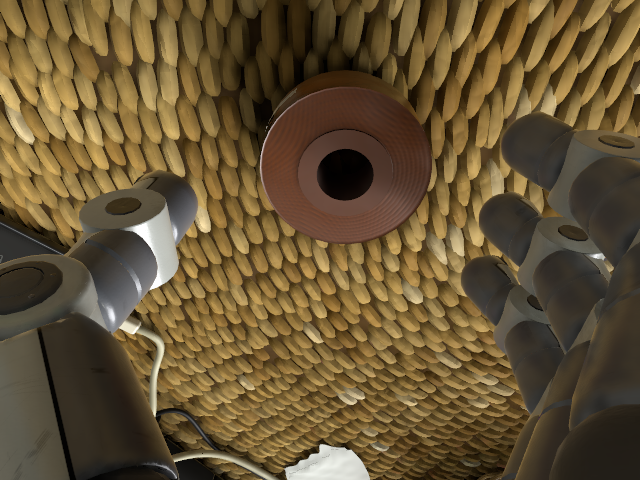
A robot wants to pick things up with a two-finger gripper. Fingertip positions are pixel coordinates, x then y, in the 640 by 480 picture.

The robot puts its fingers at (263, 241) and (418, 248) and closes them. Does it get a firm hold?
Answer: No

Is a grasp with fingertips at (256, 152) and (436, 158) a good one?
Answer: Yes

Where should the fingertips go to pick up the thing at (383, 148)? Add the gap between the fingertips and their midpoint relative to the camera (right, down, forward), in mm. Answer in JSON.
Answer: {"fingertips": [[256, 157], [437, 152]], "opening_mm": 90, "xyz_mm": [13, -42, 203]}

